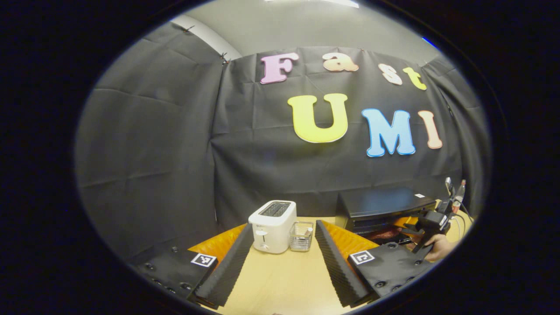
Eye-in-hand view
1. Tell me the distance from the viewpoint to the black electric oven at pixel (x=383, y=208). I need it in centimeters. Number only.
35.3
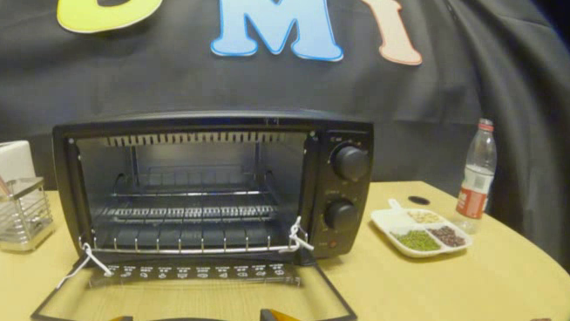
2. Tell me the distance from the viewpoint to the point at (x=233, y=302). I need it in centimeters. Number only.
25.6
